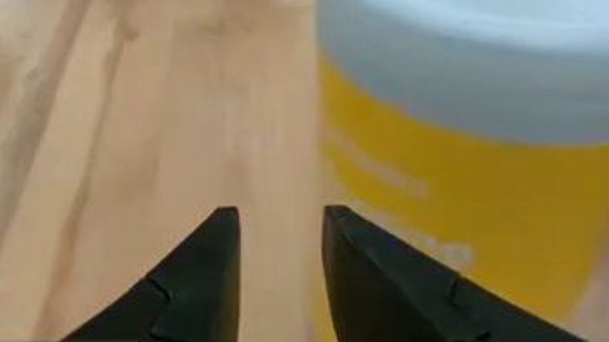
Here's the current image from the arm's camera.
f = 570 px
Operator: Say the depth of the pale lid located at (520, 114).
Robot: 133 mm
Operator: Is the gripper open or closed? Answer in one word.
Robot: Open
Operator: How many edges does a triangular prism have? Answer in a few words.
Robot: Nine edges
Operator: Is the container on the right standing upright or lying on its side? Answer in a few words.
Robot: Standing upright
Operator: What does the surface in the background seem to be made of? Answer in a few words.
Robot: Light brown wood
